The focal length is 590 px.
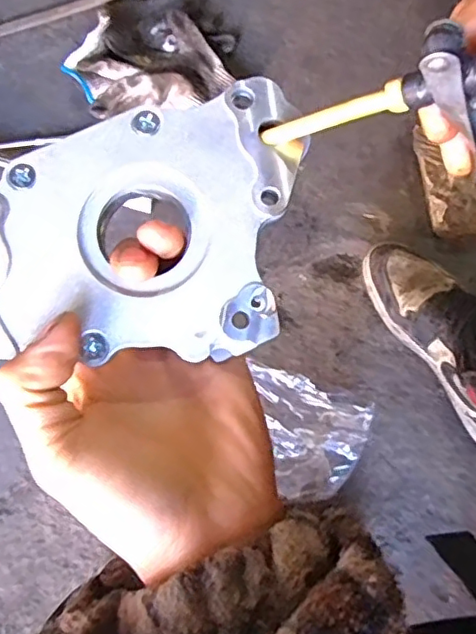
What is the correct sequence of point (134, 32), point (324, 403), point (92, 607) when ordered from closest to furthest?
point (92, 607) < point (324, 403) < point (134, 32)

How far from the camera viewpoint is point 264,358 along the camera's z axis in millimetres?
741

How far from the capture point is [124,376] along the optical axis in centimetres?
25.5

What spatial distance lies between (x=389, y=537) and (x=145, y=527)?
558 mm

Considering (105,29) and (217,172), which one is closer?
(217,172)

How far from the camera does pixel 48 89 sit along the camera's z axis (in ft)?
2.498

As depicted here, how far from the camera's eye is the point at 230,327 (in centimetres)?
23.6

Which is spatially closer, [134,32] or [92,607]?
[92,607]

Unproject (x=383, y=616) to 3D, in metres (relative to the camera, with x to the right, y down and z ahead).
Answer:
(0.048, 0.098, 0.207)

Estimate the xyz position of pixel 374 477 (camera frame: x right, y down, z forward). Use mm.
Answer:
(159, 185, 718)

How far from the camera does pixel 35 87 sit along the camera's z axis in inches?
29.96

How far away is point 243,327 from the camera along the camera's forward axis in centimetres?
23.7

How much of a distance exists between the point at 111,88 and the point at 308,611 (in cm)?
66.8

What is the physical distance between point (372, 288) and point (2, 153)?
1.587 ft

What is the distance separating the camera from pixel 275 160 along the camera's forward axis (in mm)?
241

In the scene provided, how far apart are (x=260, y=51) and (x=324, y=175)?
18.8 cm

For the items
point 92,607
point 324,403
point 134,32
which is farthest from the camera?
point 134,32

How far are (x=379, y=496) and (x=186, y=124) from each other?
58.4cm

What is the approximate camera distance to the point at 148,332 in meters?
0.234

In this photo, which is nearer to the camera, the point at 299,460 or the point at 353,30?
the point at 299,460

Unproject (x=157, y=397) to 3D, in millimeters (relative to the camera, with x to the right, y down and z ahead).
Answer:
(-34, 33, 252)

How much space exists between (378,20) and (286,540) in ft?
2.575

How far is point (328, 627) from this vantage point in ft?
0.628
